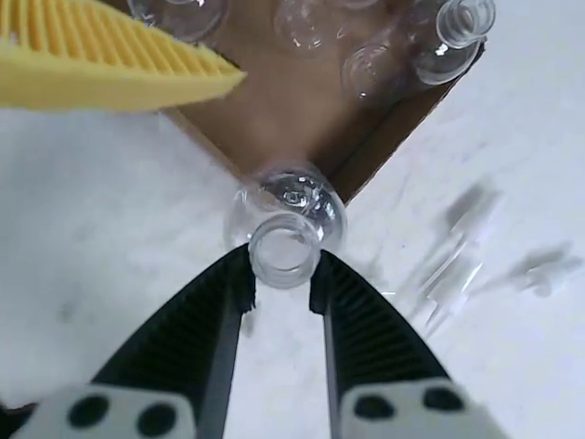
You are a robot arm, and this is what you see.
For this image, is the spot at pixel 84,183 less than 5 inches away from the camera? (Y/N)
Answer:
N
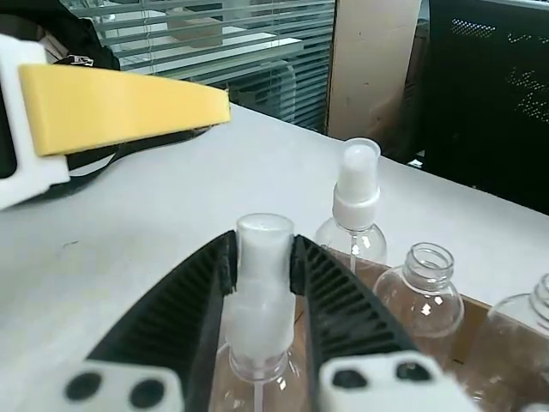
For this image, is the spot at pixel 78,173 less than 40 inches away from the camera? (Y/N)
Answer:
Y
